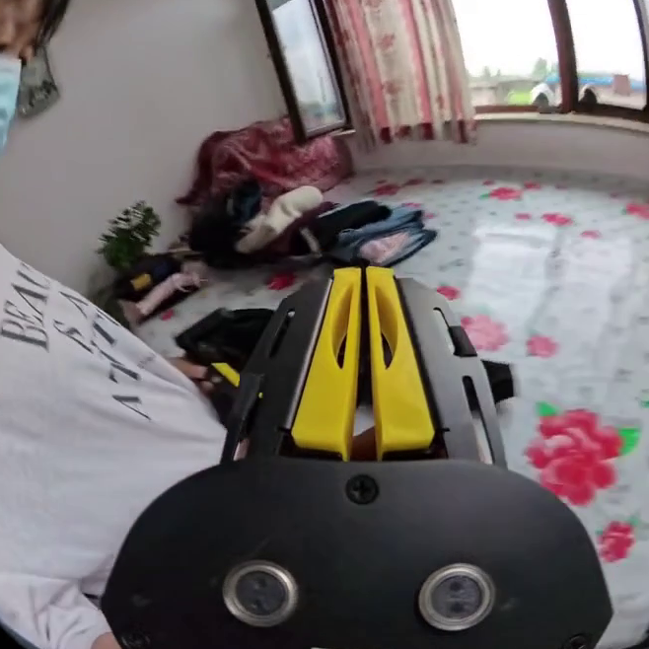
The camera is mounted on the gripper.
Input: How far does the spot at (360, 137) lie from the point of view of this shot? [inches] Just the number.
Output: 71.8
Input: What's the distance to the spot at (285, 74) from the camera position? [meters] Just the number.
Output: 1.498
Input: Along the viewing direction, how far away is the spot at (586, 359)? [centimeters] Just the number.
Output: 47.7
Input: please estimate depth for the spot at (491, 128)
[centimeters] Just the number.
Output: 125.4
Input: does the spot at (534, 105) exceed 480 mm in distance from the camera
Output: Yes
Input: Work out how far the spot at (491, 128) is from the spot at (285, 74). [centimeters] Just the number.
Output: 153.7
